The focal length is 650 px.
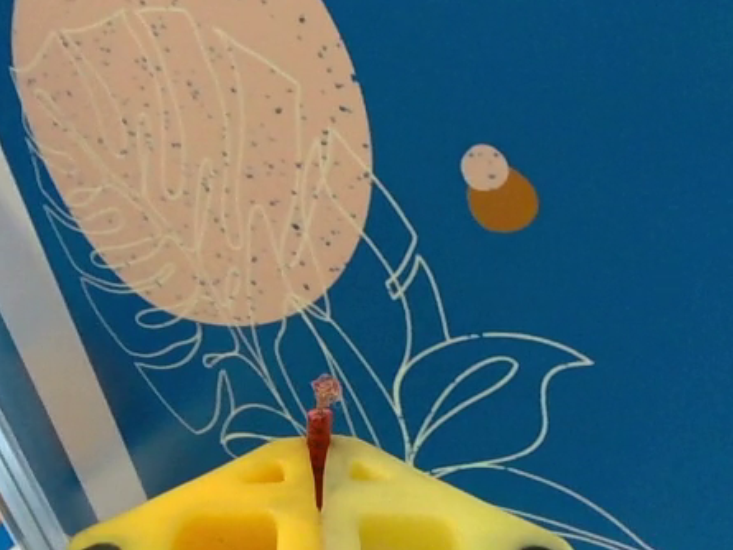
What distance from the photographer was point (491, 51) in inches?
8.20

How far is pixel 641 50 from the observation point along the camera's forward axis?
186 mm

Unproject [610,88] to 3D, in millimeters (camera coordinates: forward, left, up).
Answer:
(195, -72, 55)

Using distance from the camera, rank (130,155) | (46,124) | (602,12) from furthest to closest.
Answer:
(46,124), (130,155), (602,12)

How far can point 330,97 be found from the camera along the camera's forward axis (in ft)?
0.816

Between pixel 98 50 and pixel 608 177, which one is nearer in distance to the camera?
pixel 608 177

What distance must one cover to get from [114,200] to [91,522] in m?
0.412

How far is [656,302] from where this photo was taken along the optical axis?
0.219 metres

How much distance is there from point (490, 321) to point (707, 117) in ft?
0.347

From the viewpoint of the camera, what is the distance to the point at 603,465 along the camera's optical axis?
26.1 cm

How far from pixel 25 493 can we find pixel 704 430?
0.659m

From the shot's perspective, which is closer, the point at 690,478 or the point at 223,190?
the point at 690,478

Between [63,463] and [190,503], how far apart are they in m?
0.602

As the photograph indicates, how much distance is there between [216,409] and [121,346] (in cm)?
8.7

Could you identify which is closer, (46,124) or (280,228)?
(280,228)

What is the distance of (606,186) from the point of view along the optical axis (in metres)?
0.210

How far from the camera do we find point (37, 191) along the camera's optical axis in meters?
0.398

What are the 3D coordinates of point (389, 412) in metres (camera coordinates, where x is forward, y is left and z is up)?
(0.313, -0.010, -0.065)

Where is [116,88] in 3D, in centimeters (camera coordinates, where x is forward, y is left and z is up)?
(31.2, 12.6, 9.4)

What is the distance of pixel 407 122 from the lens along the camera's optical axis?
0.236 m

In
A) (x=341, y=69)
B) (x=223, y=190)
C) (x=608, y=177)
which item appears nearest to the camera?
(x=608, y=177)

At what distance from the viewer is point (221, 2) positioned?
255 mm

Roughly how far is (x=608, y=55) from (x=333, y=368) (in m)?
0.190
